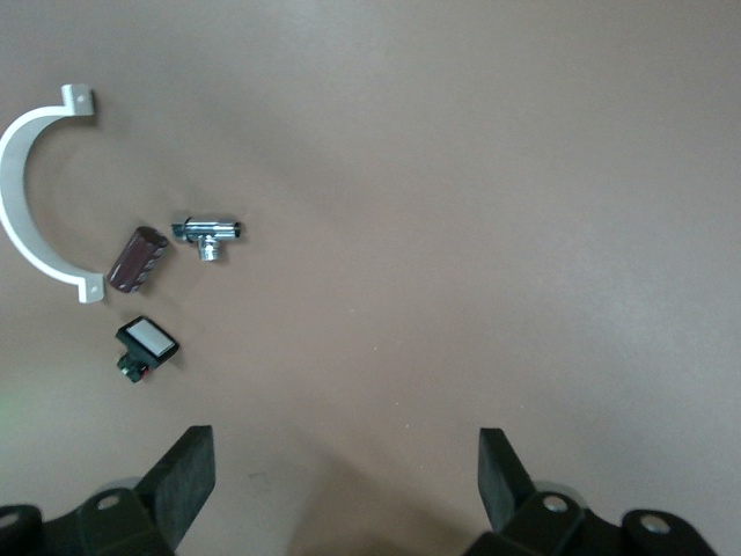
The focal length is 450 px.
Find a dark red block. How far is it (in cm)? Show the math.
Location: (137, 258)
Edge pixels: (117, 290), (155, 231)
Apparent size = √((155 - 117)² + (290 - 231)²) = 70 px
Physical size ≈ 6.7 cm
Distance = focal length · physical size / apparent size = 450 · 6.7 / 70 = 43.1 cm
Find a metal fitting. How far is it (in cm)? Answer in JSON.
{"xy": [206, 232], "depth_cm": 39.8}
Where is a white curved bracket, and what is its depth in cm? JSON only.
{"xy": [14, 191], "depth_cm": 42.8}
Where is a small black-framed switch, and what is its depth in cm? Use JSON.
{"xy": [146, 345], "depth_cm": 42.3}
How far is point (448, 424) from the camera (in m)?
0.432
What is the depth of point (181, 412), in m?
0.472
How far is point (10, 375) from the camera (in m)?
0.491
